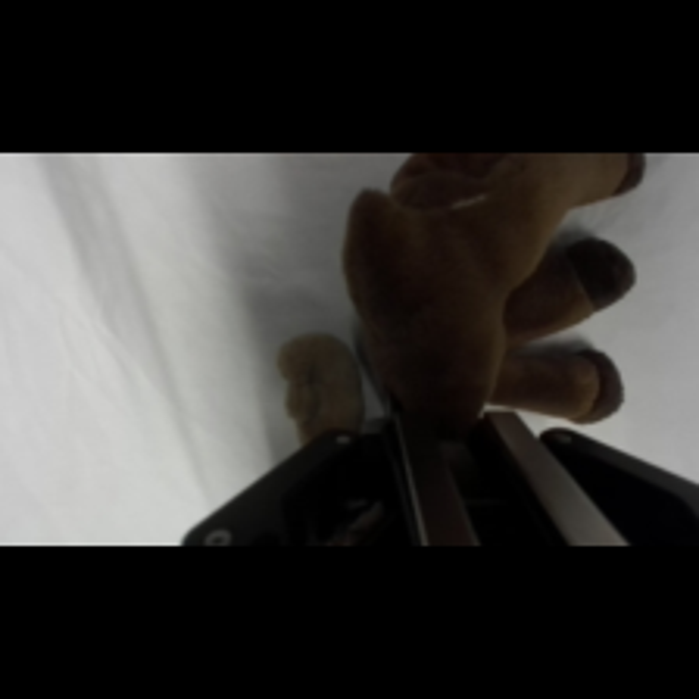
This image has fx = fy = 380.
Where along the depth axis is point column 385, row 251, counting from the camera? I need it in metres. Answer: about 0.12 m
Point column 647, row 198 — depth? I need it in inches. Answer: about 6 in
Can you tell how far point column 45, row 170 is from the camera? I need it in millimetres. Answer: about 157 mm
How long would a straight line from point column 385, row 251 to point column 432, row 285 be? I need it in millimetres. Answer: about 18 mm
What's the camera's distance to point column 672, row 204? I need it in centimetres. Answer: about 16 cm
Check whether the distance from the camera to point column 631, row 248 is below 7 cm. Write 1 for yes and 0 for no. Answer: 0
